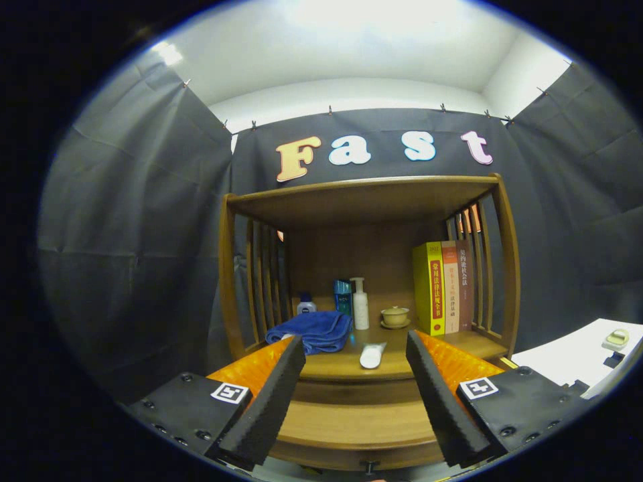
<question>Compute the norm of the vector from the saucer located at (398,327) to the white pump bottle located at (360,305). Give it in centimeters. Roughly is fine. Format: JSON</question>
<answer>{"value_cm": 14}</answer>
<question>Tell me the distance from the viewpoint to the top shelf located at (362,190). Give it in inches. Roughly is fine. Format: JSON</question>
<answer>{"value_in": 16}</answer>
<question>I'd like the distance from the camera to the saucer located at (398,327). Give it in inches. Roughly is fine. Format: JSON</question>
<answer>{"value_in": 22}</answer>
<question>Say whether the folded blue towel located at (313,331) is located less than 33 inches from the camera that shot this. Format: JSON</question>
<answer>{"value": true}</answer>
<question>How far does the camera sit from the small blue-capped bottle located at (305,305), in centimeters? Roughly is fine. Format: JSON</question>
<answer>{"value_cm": 68}</answer>
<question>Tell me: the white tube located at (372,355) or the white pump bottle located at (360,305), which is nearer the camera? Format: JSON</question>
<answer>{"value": "white tube"}</answer>
